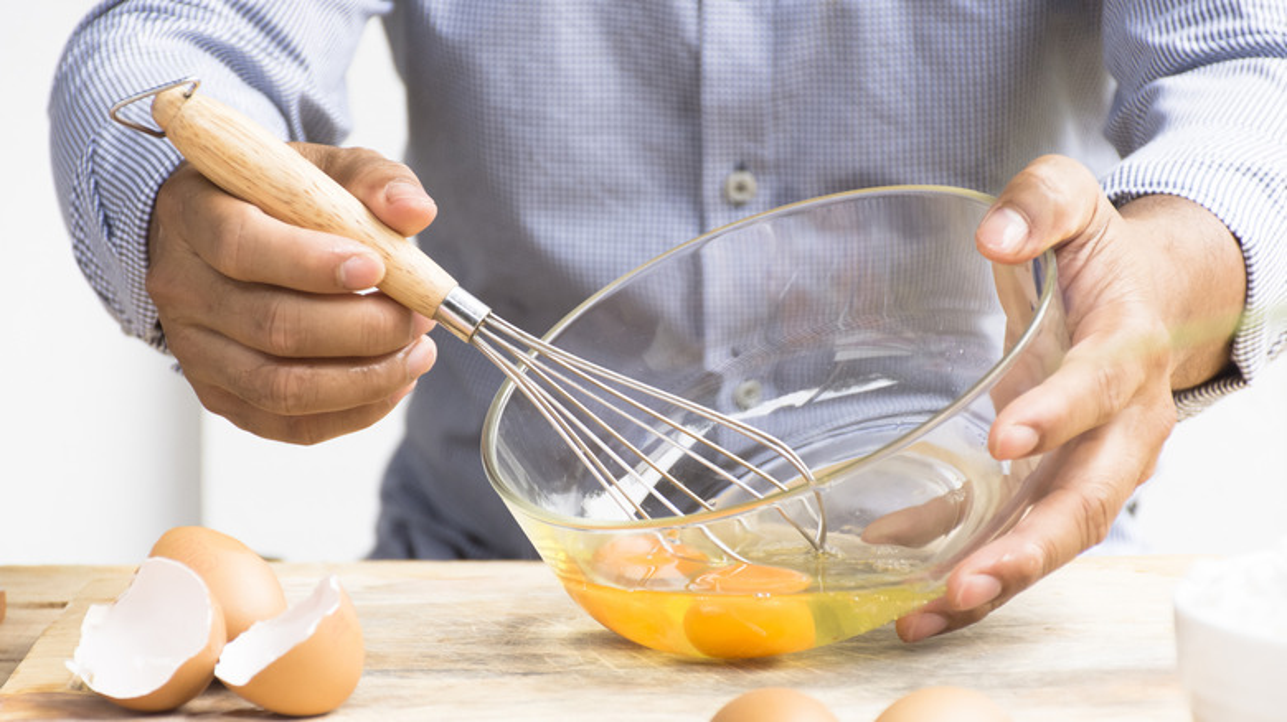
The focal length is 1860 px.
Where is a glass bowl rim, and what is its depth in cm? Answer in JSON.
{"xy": [792, 492], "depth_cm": 56.2}
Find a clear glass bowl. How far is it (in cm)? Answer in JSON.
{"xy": [810, 379], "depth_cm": 74.1}
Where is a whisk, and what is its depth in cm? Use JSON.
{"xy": [507, 345], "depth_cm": 63.8}
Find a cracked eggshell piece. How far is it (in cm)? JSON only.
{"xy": [152, 640], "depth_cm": 60.9}
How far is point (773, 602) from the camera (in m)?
0.609
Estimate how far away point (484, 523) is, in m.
0.914
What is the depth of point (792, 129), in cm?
86.7
